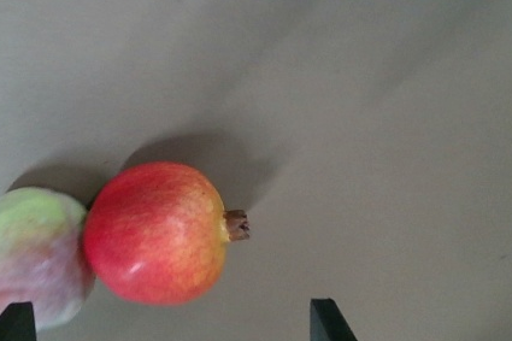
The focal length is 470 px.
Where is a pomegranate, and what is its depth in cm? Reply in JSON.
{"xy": [157, 230], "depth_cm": 21.5}
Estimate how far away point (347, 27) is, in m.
0.26
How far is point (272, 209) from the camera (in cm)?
29.7
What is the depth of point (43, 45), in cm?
25.3
